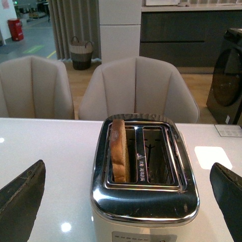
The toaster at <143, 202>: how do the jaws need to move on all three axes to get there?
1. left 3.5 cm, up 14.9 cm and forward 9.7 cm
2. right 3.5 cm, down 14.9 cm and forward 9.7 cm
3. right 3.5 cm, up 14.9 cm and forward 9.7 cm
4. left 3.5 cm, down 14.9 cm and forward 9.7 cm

2

